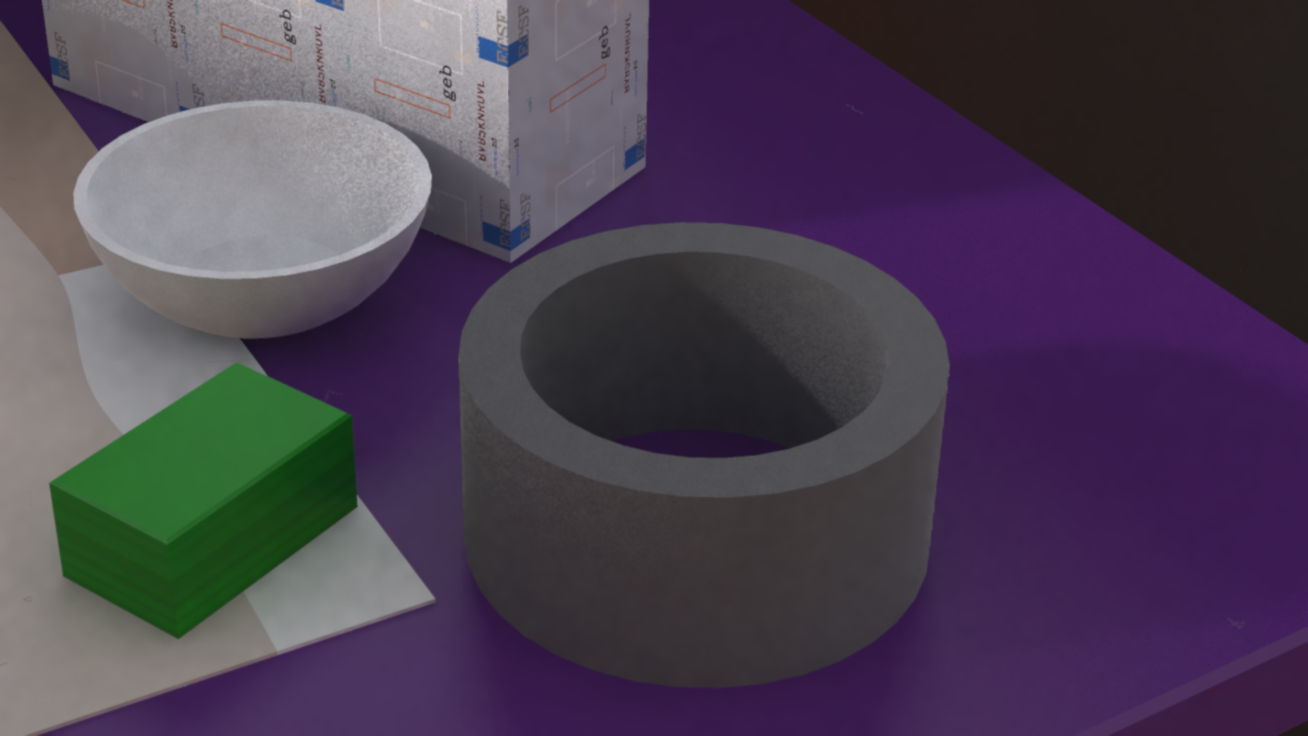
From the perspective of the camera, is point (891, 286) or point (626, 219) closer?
point (891, 286)

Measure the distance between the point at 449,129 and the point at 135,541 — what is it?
0.16 metres

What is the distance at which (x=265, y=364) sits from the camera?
1.885 feet

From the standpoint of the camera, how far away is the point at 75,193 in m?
0.57

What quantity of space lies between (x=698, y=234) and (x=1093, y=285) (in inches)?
5.01

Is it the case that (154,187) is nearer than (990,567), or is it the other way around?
(990,567)

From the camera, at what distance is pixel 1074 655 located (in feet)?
1.62

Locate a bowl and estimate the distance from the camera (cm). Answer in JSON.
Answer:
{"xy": [254, 213], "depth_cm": 61.5}

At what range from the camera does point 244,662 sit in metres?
0.49

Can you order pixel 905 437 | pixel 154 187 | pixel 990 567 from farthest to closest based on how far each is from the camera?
pixel 154 187 → pixel 990 567 → pixel 905 437

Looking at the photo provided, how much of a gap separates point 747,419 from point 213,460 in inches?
4.93

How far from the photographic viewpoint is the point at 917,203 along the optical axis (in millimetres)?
644

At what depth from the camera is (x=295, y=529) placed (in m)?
0.51

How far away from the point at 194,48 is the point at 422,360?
4.97 inches

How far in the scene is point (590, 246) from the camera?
53.0cm

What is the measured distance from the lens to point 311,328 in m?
0.58

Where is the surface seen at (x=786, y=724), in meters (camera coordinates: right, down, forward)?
(0.026, 0.070, 0.475)

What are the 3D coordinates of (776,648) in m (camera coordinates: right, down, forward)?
(0.024, 0.056, 0.481)
